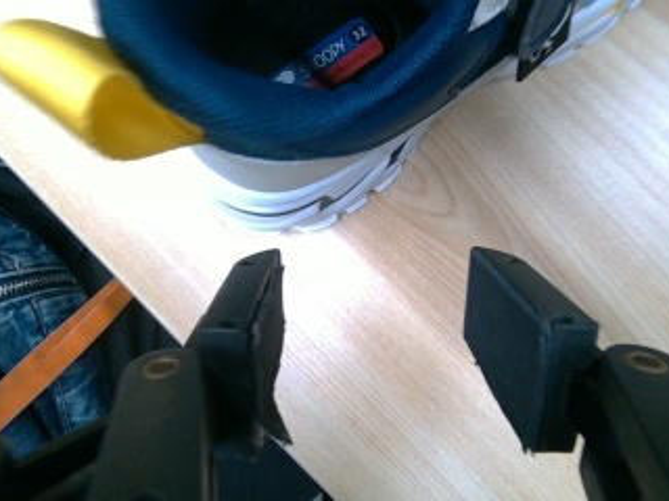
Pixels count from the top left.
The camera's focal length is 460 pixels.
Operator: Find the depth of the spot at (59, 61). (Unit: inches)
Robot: 2.7 in
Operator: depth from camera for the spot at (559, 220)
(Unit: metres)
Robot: 0.171 m
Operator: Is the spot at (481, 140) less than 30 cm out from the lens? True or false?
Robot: True
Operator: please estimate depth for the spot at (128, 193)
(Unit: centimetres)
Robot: 19.6 cm
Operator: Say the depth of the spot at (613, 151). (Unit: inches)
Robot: 6.5 in
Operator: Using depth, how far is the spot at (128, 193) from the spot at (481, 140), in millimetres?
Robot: 148 mm
